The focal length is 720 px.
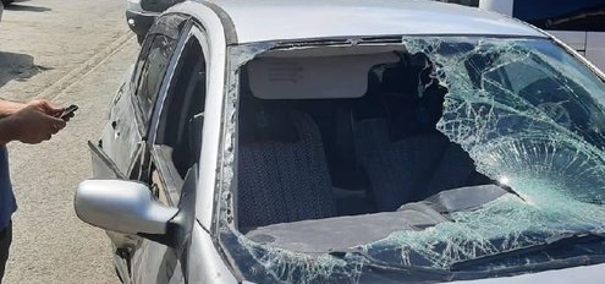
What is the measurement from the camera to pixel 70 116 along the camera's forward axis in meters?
2.80

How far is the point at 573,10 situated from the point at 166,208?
5.00 m

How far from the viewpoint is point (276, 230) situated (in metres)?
2.16

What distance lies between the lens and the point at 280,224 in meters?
2.24

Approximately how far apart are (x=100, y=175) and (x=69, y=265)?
50.6 inches

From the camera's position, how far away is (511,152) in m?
2.50

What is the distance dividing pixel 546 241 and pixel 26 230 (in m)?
3.65

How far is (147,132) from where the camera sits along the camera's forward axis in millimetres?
2844

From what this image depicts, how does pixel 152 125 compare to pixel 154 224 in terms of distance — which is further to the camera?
pixel 152 125

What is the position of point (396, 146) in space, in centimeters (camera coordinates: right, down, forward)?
(38, 2, 287)

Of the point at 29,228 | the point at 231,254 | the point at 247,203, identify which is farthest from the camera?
the point at 29,228

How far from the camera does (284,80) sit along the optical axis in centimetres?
274

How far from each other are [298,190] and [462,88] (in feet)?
2.34

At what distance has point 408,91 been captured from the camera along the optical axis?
3.01m

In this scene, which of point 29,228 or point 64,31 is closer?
point 29,228

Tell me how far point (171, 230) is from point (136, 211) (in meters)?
0.11

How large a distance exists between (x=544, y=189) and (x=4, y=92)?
8.02 metres

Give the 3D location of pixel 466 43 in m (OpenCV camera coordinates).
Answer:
(0.61, -0.36, 2.64)

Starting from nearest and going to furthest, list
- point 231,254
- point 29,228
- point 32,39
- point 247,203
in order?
1. point 231,254
2. point 247,203
3. point 29,228
4. point 32,39

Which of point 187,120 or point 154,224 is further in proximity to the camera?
point 187,120

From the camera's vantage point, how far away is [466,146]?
2.58 m

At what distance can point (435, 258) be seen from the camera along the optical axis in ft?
6.28

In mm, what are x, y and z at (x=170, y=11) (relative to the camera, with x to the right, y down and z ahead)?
(-644, -637, 3554)
